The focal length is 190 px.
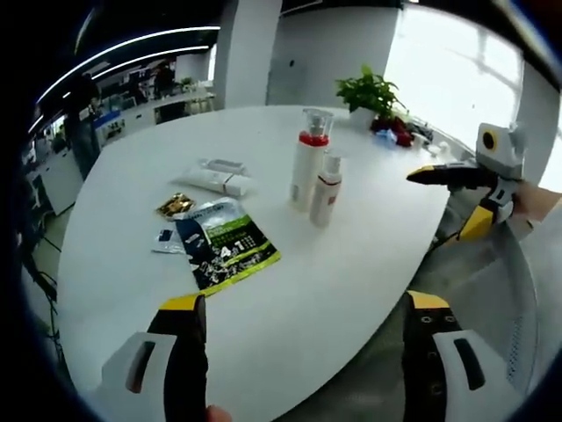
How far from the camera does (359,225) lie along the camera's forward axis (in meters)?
0.319

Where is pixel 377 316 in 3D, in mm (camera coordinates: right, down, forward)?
(99, 126, 196)

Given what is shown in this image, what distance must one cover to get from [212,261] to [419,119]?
2.451 metres

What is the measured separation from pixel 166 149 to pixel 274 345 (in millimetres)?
619

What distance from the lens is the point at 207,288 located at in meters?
0.193

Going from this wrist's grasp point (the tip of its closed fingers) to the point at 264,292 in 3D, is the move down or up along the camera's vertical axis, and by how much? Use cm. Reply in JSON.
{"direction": "down", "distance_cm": 3.9}

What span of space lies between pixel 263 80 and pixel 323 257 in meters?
3.008

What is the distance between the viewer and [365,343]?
0.173 m

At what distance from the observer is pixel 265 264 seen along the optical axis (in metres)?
0.235

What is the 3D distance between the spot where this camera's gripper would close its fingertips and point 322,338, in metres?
0.101

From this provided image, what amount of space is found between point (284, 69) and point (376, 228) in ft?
11.182

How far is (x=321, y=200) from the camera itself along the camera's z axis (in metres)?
0.269

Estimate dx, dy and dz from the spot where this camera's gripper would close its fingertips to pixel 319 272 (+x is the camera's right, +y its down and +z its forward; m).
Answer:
(0.029, 0.024, 0.114)

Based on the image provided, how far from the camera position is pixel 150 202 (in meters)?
0.281

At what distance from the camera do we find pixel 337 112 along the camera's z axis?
1.232 m

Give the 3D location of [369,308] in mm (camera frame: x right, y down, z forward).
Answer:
(90, 116, 205)

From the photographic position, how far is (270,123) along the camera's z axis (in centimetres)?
73.3

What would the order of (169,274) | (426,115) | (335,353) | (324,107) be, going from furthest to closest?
(426,115) → (324,107) → (169,274) → (335,353)

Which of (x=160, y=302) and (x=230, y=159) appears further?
(x=230, y=159)

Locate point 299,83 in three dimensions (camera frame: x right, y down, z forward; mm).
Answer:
(15, -2200, 2492)

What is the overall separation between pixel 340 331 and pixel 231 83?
2876 mm

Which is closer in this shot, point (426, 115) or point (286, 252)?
point (286, 252)

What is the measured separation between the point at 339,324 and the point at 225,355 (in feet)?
0.434

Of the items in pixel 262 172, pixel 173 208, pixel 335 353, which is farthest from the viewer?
pixel 262 172

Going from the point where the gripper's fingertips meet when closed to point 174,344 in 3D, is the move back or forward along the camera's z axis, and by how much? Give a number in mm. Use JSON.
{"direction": "back", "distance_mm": 73}

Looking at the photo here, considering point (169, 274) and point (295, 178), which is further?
point (295, 178)

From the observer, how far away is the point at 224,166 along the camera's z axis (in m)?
0.355
